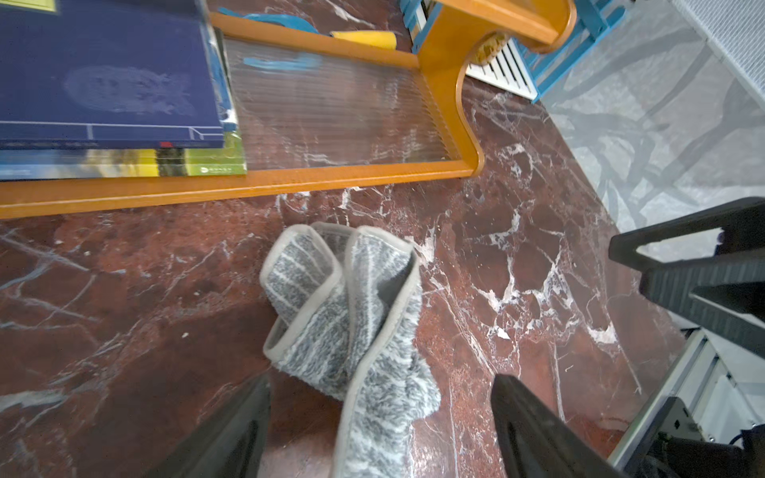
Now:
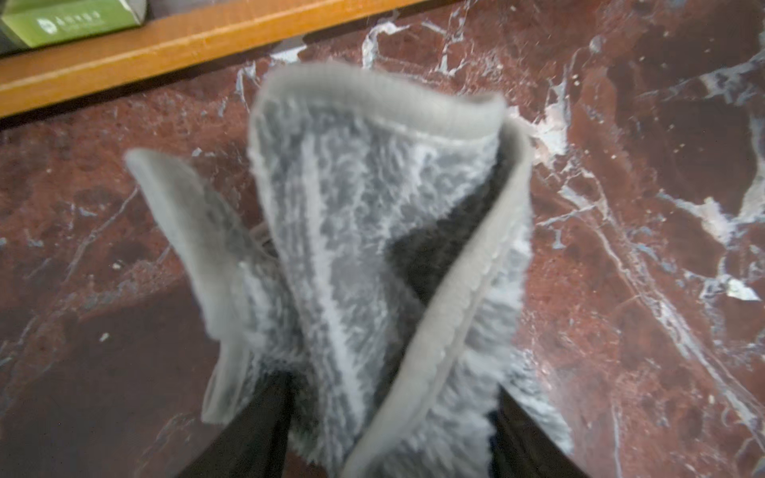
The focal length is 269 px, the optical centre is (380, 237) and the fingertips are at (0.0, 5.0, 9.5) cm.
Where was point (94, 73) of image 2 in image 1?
[219, 194]
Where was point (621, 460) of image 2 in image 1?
[452, 413]
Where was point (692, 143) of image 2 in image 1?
[485, 264]
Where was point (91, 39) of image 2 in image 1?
[219, 176]
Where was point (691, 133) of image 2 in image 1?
[485, 259]
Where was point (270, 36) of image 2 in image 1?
[305, 188]
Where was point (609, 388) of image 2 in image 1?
[448, 377]
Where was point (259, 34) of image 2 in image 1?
[301, 188]
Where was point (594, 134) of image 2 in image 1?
[445, 254]
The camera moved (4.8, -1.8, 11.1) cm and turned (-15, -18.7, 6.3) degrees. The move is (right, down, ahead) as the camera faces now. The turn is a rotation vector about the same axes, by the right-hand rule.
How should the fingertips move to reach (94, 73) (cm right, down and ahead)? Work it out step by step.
Match in image 1: (219, 194)
Lens distortion: small
Without the rotation = (219, 194) rotated by (15, 18.7, -6.3) degrees = (309, 140)
Disparity in x = 309 − 94 = 215 px
Pixels from centre = 309 − 380 = -71 px
Depth = (focal length × move right − pixels from centre × move ahead) ÷ disparity = (269 × 4.8 − (-71) × 11.1) ÷ 215 = (1291.2 − (-788.1)) ÷ 215 = 2079.3 ÷ 215 = 9.7 cm
Right of the camera ≈ -10.4 cm
Down from the camera ≈ -5.6 cm
Offset = (right, down, depth) − fingertips = (-10.4, -5.6, 9.7) − (0.0, 5.0, 9.5) = (-10.4, -10.6, 0.2) cm
Is that point where the fingertips would close? no
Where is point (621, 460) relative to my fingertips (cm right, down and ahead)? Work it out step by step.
Match in image 1: (452, 413)
Lens distortion: small
Without the rotation = (452, 413) rotated by (15, 18.7, -6.3) degrees = (559, 330)
Disparity in y = 330 − 460 = -130 px
Pixels from centre = 330 − 237 = 93 px
Depth = (focal length × move down − pixels from centre × move ahead) ÷ disparity = (269 × (-1.8) − 93 × 11.1) ÷ (-130) = (-484.2 − 1032.3) ÷ (-130) = -1516.5 ÷ (-130) = 11.7 cm
Right of the camera ≈ 10.6 cm
Down from the camera ≈ 9.2 cm
Offset = (right, down, depth) − fingertips = (10.6, 9.2, 11.7) − (0.0, 5.0, 9.5) = (10.6, 4.2, 2.2) cm
Is that point where the fingertips would close? no
